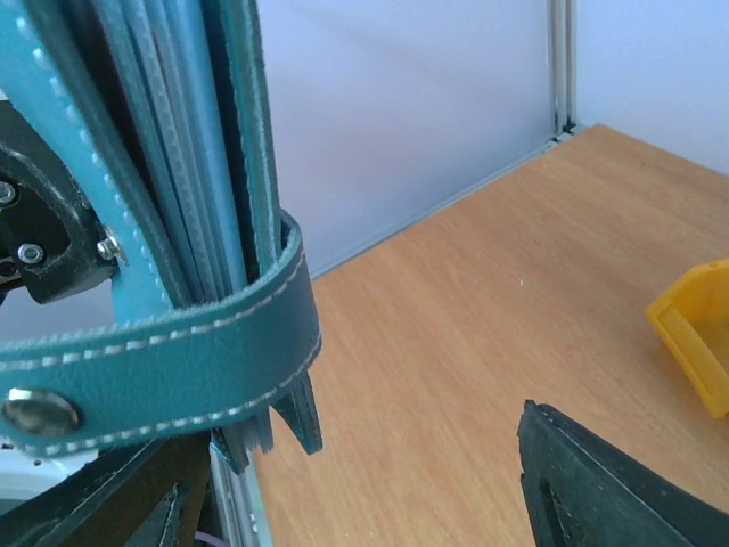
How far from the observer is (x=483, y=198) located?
2.309ft

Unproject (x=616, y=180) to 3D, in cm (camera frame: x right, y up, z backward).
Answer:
(36.8, 12.9, -63.9)

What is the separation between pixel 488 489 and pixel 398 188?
18.73 inches

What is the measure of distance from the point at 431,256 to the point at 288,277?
1.938 feet

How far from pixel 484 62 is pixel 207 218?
719mm

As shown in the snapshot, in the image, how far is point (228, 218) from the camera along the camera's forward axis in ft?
0.218

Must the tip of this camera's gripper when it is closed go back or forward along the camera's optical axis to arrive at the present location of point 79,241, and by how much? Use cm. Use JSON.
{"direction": "forward", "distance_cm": 2.4}

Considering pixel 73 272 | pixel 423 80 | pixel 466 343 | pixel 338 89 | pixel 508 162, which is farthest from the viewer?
pixel 508 162

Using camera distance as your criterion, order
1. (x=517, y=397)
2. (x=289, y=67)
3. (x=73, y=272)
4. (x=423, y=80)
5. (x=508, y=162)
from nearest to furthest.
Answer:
(x=73, y=272)
(x=517, y=397)
(x=289, y=67)
(x=423, y=80)
(x=508, y=162)

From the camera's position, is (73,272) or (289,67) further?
(289,67)

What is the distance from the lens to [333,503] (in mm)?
456

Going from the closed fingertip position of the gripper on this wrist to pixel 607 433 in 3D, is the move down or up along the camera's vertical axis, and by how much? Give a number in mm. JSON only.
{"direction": "down", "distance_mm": 120}

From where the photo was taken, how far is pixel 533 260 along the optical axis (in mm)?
588

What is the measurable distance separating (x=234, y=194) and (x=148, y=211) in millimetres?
12

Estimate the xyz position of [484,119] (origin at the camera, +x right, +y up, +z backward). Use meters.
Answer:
(0.204, 0.250, -0.738)

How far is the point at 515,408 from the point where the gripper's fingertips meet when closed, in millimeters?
415

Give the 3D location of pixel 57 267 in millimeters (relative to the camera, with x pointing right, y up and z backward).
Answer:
(-96, 1, -140)

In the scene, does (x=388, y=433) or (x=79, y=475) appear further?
(x=388, y=433)

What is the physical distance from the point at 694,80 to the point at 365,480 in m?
0.626

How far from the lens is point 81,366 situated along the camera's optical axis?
6.1 cm

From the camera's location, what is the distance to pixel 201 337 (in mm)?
66

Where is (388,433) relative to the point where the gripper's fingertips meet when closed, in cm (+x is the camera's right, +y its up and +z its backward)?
(3.0, -14.4, -39.3)

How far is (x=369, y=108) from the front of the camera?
64.9 cm

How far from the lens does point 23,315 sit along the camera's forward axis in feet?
2.048

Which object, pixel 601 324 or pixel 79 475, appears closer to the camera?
pixel 79 475

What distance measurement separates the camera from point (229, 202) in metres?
0.066

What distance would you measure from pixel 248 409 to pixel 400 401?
45.8 centimetres
